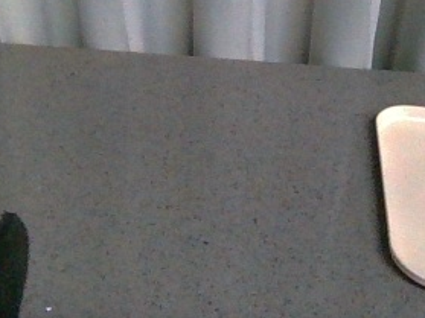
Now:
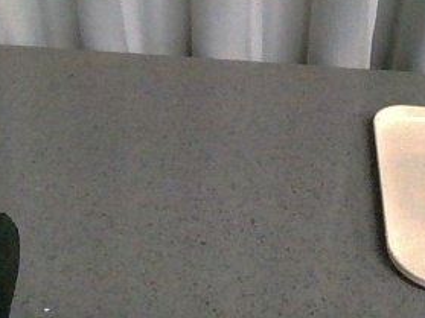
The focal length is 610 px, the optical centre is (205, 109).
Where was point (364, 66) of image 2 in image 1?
[366, 66]
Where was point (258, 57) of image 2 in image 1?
[259, 56]
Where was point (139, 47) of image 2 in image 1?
[140, 46]
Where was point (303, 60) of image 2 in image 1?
[305, 59]
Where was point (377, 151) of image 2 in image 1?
[379, 151]
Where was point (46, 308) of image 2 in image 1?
[48, 307]
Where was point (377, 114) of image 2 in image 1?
[379, 115]
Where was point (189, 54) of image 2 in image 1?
[191, 53]
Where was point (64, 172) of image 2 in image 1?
[66, 171]
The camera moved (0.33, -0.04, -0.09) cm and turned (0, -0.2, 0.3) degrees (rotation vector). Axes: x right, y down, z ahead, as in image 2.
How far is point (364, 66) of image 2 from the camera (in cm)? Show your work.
Same point in image 1: (366, 66)
Lens distortion: small
With the camera's turn undone = (366, 66) rotated by (0, 0.2, -0.3) degrees = (368, 65)
Shift in x = 368 - 364 = 4 px, too small to triangulate
Depth: about 68.6 cm
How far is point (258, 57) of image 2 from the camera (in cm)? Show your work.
Same point in image 1: (259, 56)
Lens distortion: small
With the camera's turn undone = (259, 56) rotated by (0, 0.2, -0.3) degrees = (261, 56)
Shift in x = 261 - 258 = 3 px, too small to triangulate
Depth: about 70.6 cm
